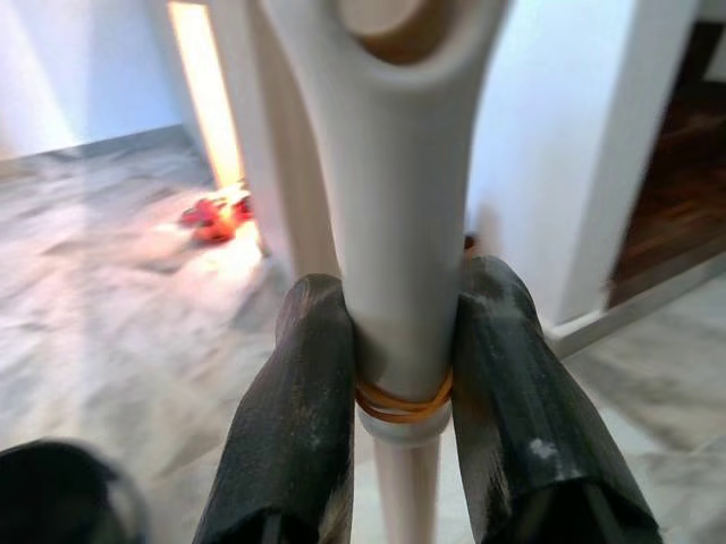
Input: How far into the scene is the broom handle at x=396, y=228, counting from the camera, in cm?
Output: 6.7 centimetres
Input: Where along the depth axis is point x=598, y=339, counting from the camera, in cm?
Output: 103.3 centimetres
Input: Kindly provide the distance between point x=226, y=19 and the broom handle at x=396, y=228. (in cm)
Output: 102.1 centimetres
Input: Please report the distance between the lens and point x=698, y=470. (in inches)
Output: 33.0 inches
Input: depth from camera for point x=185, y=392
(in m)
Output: 1.000 metres
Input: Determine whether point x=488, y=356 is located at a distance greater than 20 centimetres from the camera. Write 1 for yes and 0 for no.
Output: 0
